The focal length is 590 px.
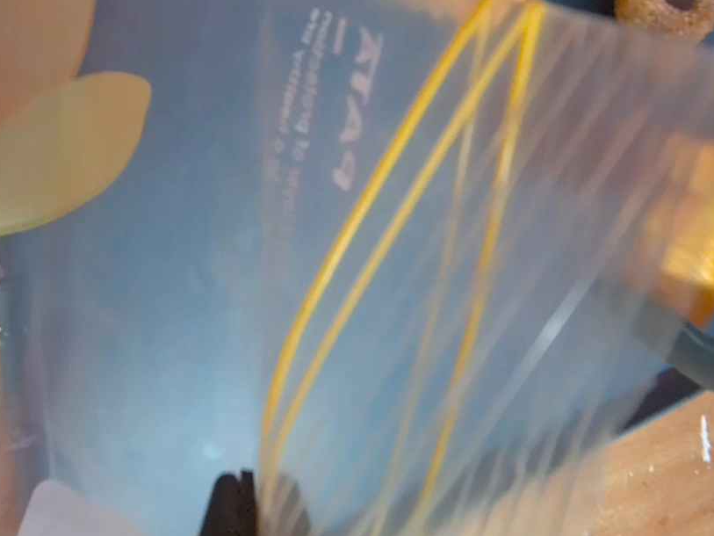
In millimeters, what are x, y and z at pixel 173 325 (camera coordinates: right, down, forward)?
(-53, 15, 167)

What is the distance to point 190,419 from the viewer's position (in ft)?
0.575

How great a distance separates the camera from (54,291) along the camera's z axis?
0.145 meters

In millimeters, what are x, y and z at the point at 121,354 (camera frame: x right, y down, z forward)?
(-65, 22, 160)

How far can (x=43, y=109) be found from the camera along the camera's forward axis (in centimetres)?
13.2

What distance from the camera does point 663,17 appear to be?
0.784 ft

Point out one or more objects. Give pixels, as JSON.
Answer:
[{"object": "clear resealable bag", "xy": [414, 207]}]

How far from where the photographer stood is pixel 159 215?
158 millimetres

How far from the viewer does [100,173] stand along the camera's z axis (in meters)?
0.146

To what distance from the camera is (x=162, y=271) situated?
16.1cm

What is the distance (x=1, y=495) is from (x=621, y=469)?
283mm

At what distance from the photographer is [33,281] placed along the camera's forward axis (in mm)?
141
